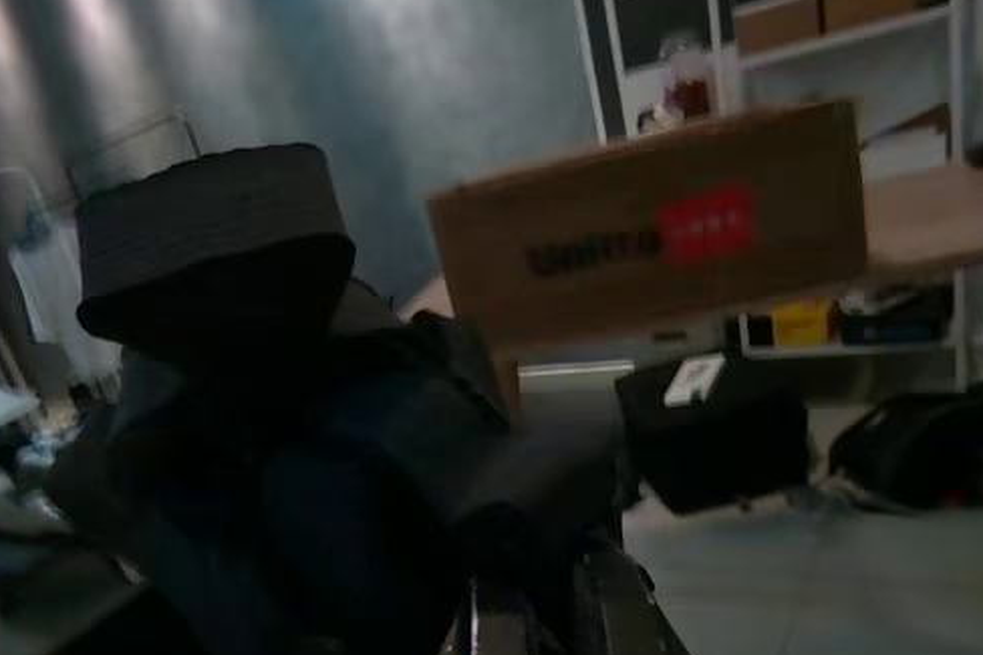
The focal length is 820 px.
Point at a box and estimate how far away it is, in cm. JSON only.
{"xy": [712, 216], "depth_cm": 90.1}
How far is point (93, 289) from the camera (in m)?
0.119
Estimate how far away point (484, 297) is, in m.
0.962
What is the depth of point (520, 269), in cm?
94.2
